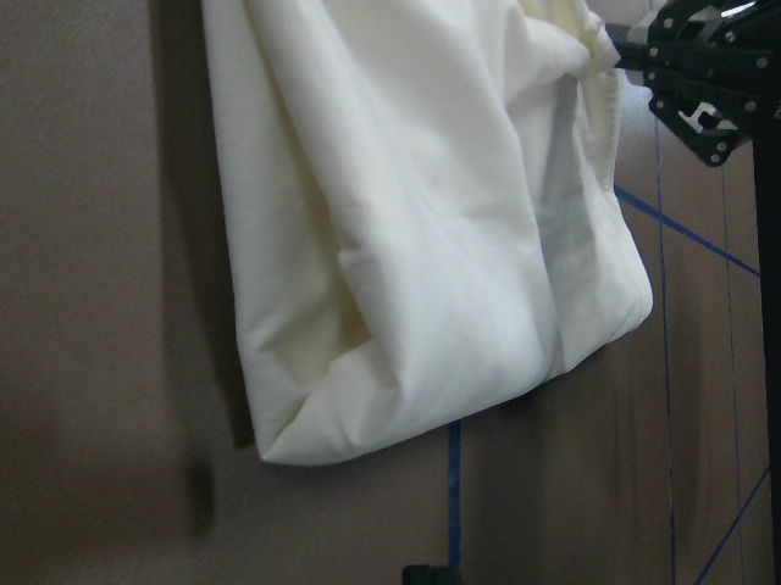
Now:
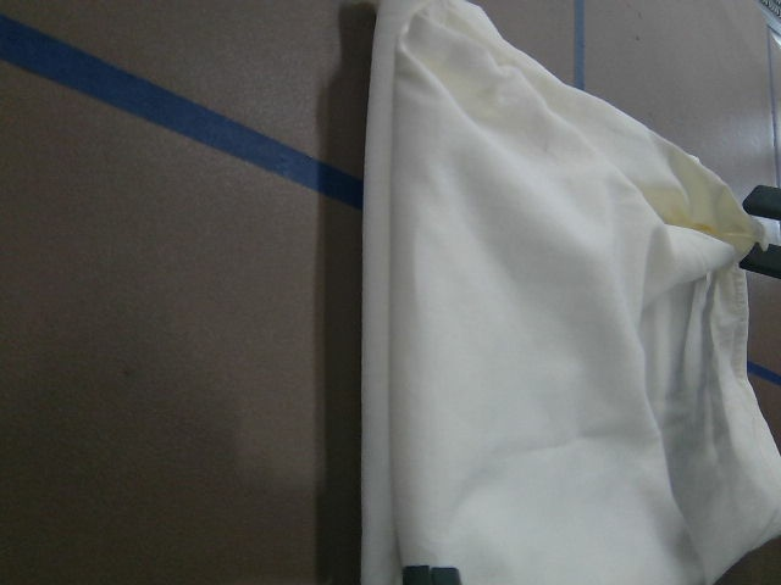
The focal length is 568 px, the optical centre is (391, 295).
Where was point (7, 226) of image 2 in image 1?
out of view
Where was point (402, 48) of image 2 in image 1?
out of view
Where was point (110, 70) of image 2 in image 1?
out of view
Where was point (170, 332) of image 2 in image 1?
out of view
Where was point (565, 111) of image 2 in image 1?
out of view
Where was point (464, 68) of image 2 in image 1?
out of view
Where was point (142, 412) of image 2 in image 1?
out of view
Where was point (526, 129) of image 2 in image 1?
out of view
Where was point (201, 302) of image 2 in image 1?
out of view
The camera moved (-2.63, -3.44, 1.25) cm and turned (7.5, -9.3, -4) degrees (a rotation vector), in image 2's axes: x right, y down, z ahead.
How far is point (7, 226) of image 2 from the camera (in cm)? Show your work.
Match in image 1: out of view, so can't triangulate
Depth ≈ 11.9 cm
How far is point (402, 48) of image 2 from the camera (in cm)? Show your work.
Match in image 1: out of view, so can't triangulate
Depth ≈ 19.2 cm
